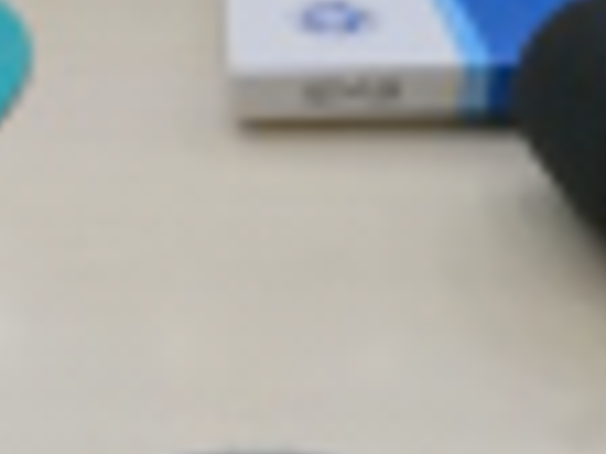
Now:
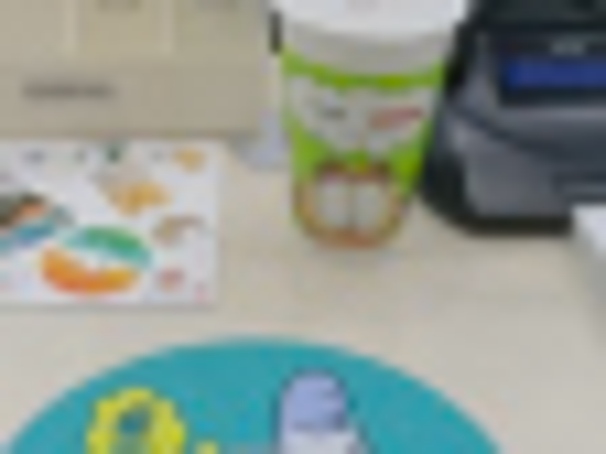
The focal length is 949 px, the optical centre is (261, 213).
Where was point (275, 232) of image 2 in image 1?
out of view
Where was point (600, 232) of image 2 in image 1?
out of view
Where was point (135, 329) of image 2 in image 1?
out of view
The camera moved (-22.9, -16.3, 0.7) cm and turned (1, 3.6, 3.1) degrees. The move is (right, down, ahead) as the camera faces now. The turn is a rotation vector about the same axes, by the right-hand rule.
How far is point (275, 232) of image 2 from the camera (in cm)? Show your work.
Match in image 1: out of view, so can't triangulate
Estimated depth ~ 50.5 cm
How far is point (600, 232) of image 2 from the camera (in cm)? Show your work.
Match in image 1: out of view, so can't triangulate
Estimated depth ~ 47.5 cm
